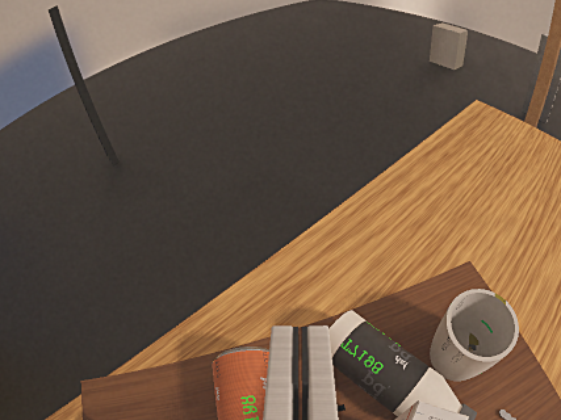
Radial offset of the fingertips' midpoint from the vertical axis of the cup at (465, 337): 13.7 cm
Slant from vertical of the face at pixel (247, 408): 87 degrees
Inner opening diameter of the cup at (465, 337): 5.4 cm
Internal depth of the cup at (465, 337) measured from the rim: 6.0 cm
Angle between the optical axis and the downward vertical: 45 degrees
